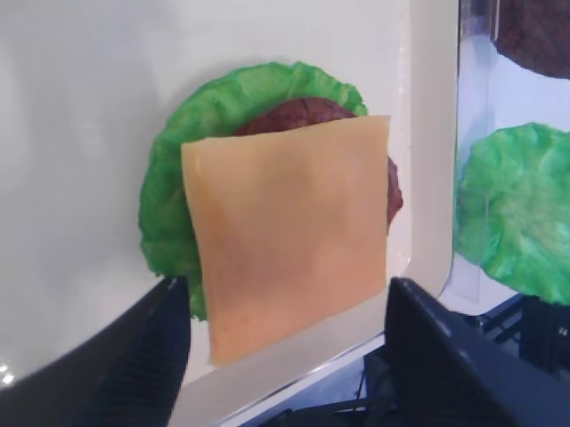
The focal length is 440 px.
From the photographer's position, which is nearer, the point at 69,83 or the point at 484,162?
the point at 69,83

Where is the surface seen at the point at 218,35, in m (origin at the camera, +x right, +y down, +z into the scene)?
(-0.028, -0.066, 0.183)

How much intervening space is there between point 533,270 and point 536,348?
0.650ft

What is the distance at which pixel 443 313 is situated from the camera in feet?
0.313

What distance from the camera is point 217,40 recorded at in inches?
7.21

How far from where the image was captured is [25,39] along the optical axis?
14.9 cm

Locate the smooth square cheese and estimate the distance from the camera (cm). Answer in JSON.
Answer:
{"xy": [290, 231], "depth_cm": 15.9}

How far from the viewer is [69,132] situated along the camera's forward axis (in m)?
0.163

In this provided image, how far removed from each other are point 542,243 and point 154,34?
0.257 m

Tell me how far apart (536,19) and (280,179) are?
0.613ft

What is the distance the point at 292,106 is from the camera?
16.6 cm

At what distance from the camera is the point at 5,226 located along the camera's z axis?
16.0 centimetres

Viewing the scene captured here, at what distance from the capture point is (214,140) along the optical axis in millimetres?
139

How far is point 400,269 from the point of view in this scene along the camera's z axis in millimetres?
287

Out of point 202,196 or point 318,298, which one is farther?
point 318,298

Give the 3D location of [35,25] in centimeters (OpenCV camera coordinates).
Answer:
(-8.5, -5.7, 14.9)

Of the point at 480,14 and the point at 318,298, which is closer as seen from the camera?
the point at 318,298

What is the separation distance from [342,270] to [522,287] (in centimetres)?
18.8
